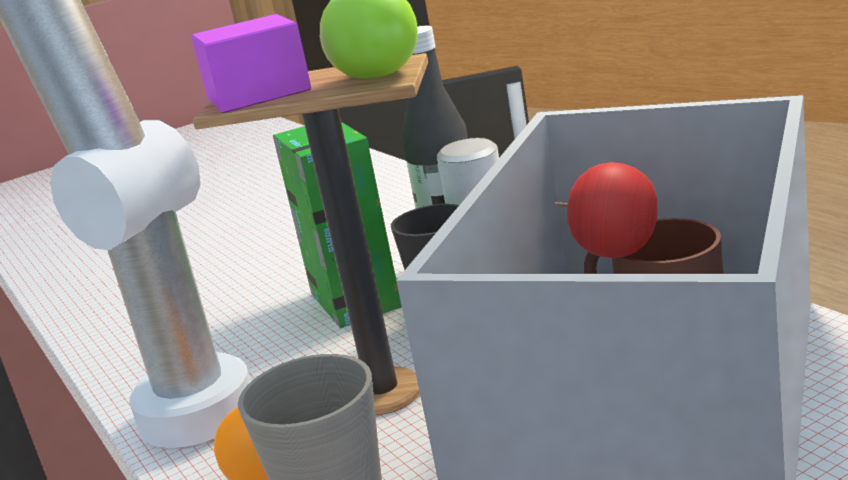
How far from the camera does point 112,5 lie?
1.602m

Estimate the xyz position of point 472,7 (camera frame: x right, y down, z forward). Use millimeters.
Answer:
(227, -1089, 4782)

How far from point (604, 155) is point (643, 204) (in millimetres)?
125

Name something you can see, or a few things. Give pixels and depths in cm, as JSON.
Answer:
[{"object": "block", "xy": [251, 62], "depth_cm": 66.2}]

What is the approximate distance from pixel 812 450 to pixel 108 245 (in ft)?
1.593

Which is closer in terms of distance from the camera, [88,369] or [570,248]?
[570,248]

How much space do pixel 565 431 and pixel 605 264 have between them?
297mm

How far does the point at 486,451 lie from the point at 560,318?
106 millimetres

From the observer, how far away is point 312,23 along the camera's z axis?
2.652 m

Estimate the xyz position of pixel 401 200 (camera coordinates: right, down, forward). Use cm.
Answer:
(-2.6, -4.6, 118.8)

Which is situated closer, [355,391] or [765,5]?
[355,391]

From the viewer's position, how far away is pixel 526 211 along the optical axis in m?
0.761

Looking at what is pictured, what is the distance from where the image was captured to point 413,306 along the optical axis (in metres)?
0.572

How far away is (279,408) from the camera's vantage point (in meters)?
0.632

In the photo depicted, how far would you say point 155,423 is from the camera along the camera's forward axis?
0.761m

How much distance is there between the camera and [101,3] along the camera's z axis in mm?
1593

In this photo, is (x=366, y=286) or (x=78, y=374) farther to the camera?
(x=78, y=374)

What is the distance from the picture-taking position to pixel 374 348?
762 millimetres
